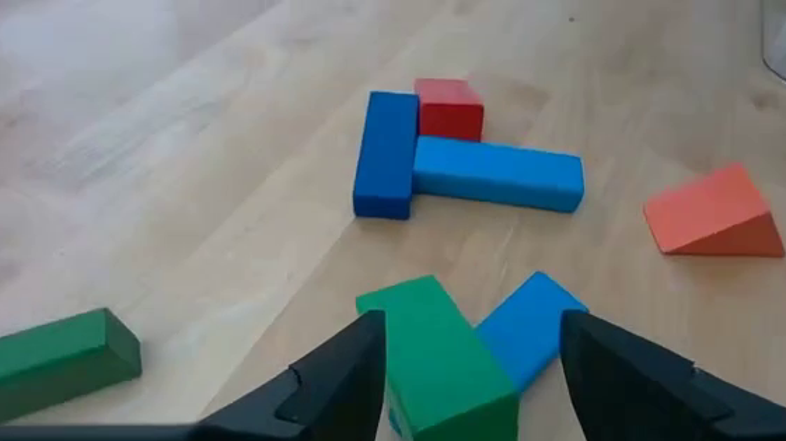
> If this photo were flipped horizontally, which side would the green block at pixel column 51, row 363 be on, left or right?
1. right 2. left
1
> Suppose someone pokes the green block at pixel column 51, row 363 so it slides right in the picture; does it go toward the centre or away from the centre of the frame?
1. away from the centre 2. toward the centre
2
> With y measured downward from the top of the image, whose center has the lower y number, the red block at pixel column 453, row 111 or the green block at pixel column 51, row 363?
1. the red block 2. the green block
1
